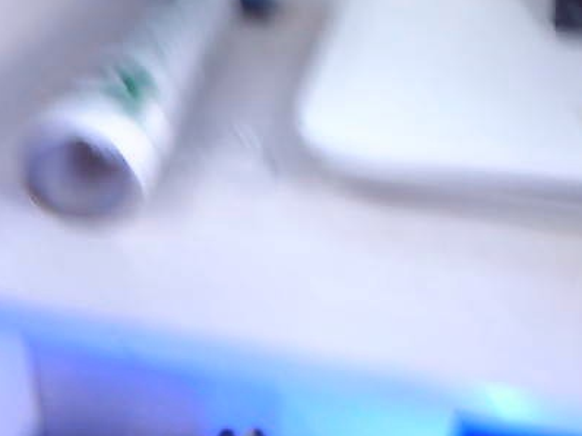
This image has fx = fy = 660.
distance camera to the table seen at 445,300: 38.4 centimeters
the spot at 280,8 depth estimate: 81.6 centimeters
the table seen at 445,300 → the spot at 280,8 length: 54.1 centimeters
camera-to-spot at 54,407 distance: 66.7 centimeters
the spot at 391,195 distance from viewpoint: 47.3 centimeters
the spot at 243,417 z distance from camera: 63.3 centimeters
